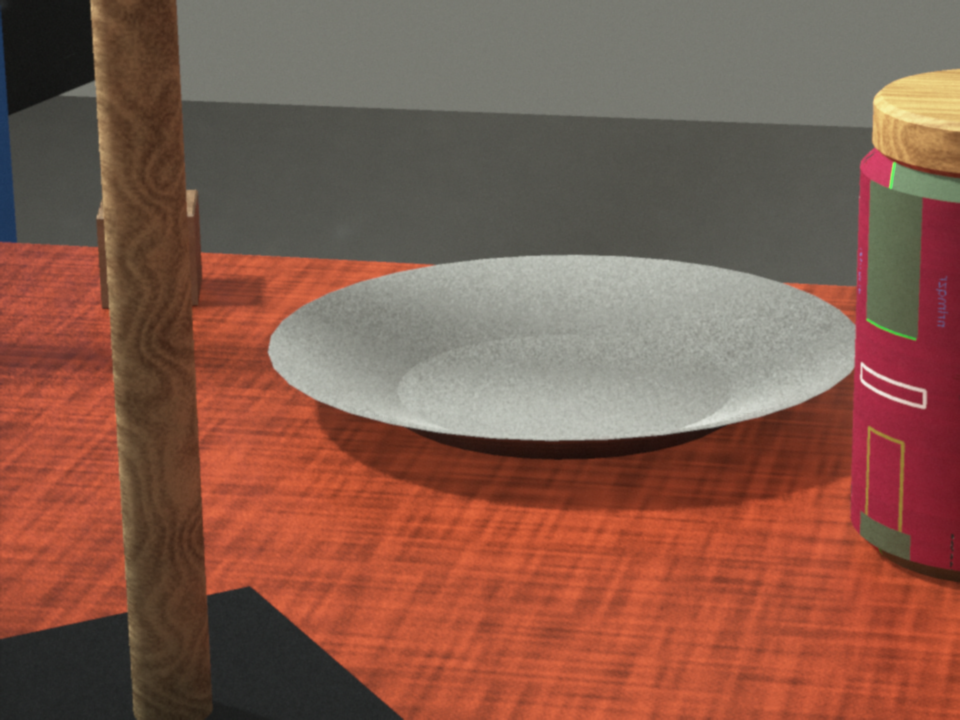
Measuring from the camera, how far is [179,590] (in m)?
0.64

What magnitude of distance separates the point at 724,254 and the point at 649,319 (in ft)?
11.22

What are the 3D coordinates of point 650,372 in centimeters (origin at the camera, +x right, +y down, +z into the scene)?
(5.6, 0.4, 91.9)

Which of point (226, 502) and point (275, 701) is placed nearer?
point (275, 701)

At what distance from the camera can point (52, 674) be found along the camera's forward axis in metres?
0.68

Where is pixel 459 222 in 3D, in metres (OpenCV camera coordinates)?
(-0.033, -0.225, 4.561)

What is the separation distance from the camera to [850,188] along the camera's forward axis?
4.72 m

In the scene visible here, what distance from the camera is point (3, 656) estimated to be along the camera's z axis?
687 mm

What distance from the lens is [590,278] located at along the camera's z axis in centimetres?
98.0

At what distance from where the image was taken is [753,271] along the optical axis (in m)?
4.27

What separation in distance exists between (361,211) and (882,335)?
3905 mm

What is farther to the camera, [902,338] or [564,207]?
[564,207]

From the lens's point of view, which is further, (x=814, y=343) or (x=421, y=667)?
(x=814, y=343)

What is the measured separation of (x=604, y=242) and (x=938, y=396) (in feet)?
12.15

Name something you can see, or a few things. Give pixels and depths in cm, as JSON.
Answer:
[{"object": "plate", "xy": [564, 352], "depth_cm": 94.0}]

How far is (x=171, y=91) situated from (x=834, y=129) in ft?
15.05

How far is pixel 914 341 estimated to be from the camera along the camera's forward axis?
0.74 meters

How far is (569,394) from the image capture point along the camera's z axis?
2.950 ft
